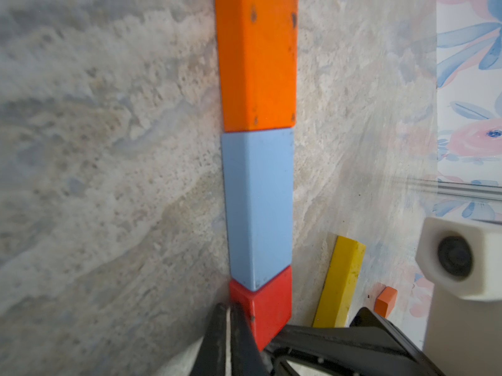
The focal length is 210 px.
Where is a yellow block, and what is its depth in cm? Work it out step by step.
Location: (349, 251)
Endpoints: (325, 281), (354, 289)
Size in pixels = √((354 - 325)² + (289 - 281)²) = 30 px
Actual size ≈ 2.6 cm
Distance from the camera = focal length × actual size / size in pixels = 210 × 2.6 / 30 = 18.2 cm
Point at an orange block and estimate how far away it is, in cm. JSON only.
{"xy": [257, 25], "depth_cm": 6.7}
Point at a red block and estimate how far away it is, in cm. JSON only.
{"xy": [267, 304], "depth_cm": 9.4}
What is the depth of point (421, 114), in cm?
31.7
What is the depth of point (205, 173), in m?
0.080
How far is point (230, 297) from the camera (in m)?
0.100
